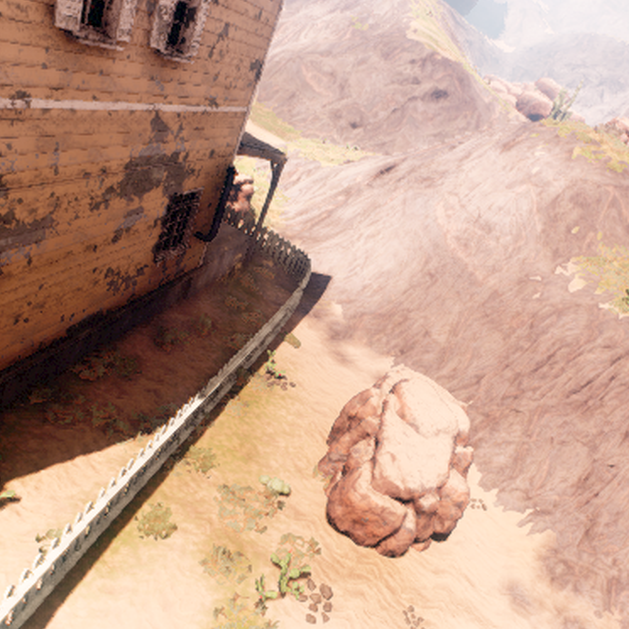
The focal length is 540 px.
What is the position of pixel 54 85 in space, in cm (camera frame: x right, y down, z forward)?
(-308, -266, 731)

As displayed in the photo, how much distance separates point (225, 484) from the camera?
965cm

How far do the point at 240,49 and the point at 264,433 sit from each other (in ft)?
24.9

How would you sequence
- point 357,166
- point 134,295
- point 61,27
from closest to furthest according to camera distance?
point 61,27, point 134,295, point 357,166

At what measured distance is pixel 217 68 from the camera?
11065 mm

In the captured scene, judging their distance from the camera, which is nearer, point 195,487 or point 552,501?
point 195,487

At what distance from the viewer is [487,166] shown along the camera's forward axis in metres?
20.0

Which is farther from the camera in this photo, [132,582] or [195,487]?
[195,487]

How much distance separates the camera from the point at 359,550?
9485 mm

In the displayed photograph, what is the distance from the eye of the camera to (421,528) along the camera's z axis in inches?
383

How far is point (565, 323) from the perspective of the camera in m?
14.8

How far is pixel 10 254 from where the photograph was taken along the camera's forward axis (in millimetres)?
7823

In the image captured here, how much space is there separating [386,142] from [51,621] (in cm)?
4136

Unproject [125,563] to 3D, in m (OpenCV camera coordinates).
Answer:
(-2.72, 3.63, 7.55)

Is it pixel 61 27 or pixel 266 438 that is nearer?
pixel 61 27

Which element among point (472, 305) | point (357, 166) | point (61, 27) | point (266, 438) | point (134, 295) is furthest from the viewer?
point (357, 166)

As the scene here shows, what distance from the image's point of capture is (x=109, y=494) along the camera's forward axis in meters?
7.52

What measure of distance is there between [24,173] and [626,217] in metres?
18.7

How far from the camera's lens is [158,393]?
1128cm

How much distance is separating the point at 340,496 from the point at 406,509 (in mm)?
1256

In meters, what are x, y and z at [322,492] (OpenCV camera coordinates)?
(0.17, 3.63, 10.48)

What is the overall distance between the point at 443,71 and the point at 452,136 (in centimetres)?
580

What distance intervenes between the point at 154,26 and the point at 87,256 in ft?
11.8
